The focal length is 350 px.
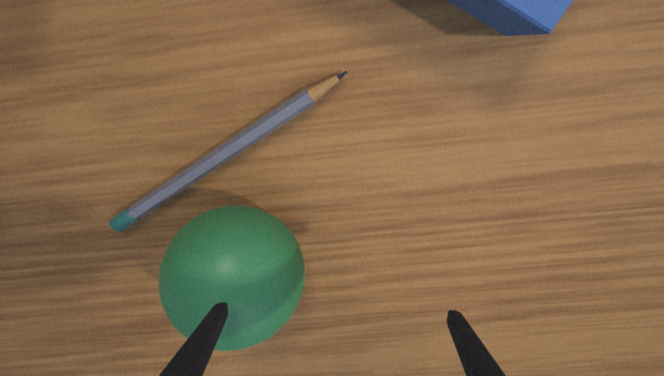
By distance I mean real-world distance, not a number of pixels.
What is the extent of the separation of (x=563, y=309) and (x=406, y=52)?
153 mm

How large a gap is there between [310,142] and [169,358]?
0.15m

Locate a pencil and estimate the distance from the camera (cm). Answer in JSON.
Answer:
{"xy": [224, 153], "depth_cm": 14.6}

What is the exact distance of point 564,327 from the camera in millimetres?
185

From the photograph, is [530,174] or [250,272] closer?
[250,272]

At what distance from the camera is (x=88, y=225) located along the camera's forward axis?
6.64 inches

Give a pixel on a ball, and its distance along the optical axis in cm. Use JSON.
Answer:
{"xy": [233, 273], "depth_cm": 11.6}

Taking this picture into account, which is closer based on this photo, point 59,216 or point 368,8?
point 368,8

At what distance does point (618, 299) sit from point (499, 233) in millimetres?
77

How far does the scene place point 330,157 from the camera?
0.499 ft

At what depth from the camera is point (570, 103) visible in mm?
141

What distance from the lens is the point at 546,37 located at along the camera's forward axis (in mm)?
132

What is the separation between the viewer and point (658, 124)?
14.3cm

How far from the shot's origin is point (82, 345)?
199mm

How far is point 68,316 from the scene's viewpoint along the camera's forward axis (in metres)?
0.19

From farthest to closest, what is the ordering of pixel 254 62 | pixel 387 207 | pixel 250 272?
pixel 387 207 → pixel 254 62 → pixel 250 272

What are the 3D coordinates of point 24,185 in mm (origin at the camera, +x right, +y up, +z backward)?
(-143, 1, -161)

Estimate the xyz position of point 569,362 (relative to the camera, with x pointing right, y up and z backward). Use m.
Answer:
(0.133, -0.097, -0.194)

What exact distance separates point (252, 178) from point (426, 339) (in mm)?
128
